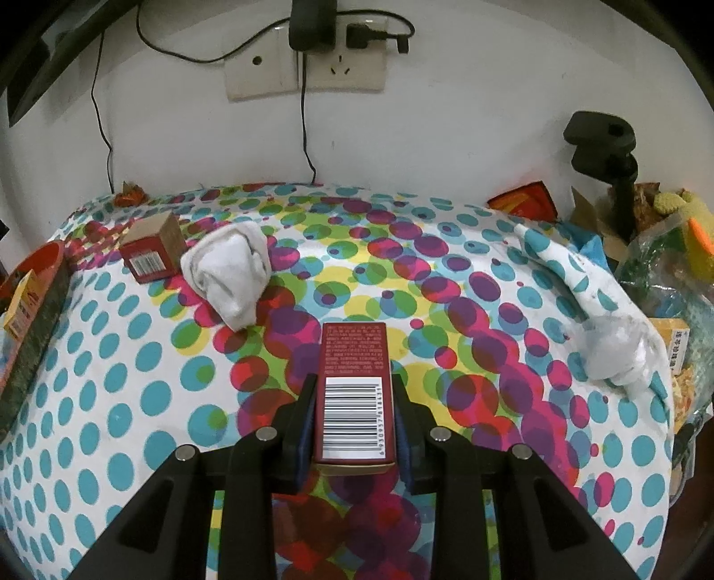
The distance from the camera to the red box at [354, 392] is 9.8 cm.
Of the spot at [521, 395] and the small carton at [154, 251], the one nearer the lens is the spot at [521, 395].
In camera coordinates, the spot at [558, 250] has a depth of 17.5 cm.
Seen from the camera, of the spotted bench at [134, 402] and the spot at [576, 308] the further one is the spot at [576, 308].
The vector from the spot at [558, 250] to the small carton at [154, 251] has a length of 32.7 cm.
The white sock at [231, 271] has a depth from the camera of 14.0 cm.
